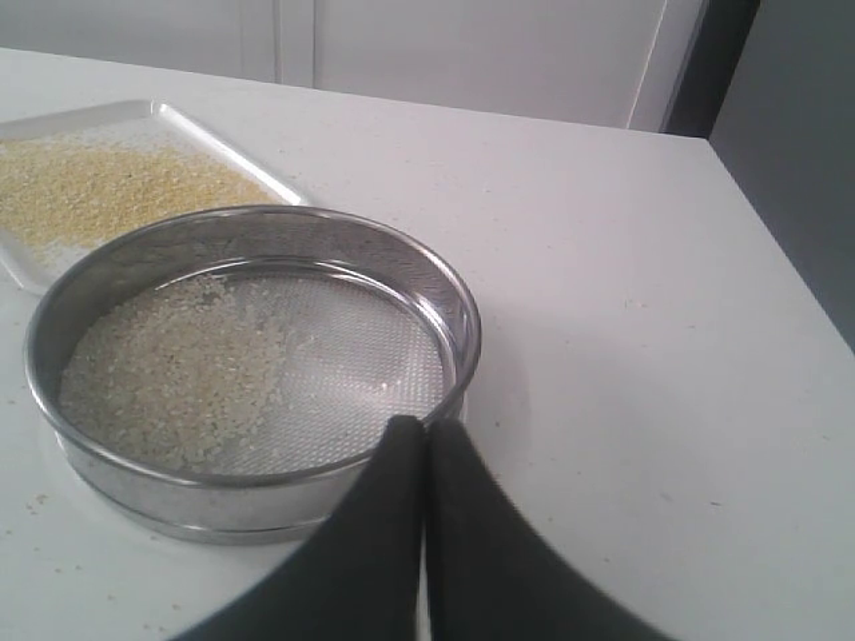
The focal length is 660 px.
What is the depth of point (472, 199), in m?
0.543
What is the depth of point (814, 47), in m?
0.657
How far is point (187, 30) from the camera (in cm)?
95.4
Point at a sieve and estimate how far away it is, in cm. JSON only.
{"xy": [378, 314], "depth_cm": 40.9}
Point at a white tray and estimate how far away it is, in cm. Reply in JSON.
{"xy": [155, 116], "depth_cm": 59.4}
